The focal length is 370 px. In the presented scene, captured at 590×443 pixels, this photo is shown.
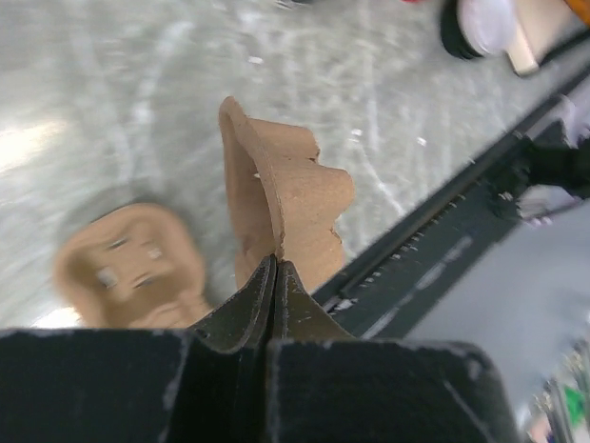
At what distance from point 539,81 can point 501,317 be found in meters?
0.396

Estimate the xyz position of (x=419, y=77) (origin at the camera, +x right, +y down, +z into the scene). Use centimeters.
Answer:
(15.7, -18.2, 47.1)

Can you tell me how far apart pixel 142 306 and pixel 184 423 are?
329 millimetres

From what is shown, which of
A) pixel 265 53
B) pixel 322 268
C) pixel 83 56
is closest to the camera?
pixel 322 268

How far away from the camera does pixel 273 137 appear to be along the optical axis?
175 millimetres

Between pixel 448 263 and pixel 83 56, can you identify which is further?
pixel 448 263

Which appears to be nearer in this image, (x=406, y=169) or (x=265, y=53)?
(x=265, y=53)

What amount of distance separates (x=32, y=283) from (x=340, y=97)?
13.81 inches

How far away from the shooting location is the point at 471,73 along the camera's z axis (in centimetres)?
51.4

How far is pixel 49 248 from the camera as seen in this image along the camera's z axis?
312 mm

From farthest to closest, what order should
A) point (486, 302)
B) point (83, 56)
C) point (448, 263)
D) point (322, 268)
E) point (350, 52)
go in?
point (486, 302) > point (448, 263) > point (350, 52) > point (83, 56) > point (322, 268)

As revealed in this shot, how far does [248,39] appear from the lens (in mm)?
362

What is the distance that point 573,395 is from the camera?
81.1cm

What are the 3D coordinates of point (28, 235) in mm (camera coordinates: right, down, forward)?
(-219, 12, 303)

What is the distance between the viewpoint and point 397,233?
0.500 metres

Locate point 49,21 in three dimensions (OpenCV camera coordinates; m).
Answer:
(-0.190, -0.155, 0.287)

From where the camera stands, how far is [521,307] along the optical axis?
2.190ft

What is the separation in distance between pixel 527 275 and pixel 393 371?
0.757 meters

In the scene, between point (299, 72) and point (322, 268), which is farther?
point (299, 72)

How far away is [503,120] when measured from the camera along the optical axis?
564 mm

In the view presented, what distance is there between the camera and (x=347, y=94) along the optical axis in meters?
0.425

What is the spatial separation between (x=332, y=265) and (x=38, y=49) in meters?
0.285

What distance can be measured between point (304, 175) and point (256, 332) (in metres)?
0.089
